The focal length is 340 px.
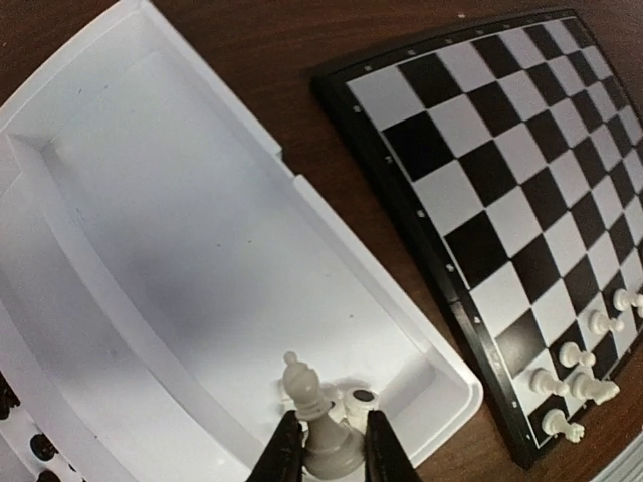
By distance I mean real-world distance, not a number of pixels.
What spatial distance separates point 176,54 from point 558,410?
303 mm

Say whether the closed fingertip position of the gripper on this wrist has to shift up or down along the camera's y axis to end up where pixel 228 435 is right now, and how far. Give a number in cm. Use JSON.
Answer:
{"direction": "down", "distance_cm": 3.4}

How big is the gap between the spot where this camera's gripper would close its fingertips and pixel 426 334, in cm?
6.1

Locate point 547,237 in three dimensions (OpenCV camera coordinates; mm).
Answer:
(132, -8, 178)

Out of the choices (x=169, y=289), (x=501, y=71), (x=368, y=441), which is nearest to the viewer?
(x=368, y=441)

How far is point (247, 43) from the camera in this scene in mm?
176

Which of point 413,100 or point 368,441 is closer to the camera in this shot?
point 368,441

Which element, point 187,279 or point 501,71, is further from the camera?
point 501,71

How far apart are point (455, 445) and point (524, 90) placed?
234 mm

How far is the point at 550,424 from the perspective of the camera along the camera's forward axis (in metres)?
0.165

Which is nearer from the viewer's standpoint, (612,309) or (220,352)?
(220,352)

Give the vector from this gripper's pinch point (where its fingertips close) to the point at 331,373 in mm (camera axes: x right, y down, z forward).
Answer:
(-1, 10, 74)

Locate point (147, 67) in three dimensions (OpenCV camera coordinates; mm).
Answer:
(-110, -110, 163)

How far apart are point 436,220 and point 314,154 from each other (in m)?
0.073

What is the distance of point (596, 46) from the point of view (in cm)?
20.6

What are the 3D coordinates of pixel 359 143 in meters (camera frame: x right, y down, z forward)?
(0.014, -0.055, 0.165)

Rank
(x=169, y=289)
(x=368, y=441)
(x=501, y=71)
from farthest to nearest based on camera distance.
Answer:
1. (x=501, y=71)
2. (x=169, y=289)
3. (x=368, y=441)

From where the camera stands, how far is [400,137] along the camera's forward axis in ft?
0.551

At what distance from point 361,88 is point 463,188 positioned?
0.077 m

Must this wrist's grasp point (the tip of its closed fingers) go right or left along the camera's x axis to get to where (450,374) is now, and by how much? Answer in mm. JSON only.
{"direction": "right", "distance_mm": 57}

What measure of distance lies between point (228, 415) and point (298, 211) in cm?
11.2

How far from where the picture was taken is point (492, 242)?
0.172 metres

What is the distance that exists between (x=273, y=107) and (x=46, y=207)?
0.438 ft

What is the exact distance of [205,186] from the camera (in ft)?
0.540

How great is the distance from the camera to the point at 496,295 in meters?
0.170

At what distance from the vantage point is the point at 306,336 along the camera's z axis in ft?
0.548

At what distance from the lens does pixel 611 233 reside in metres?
0.188
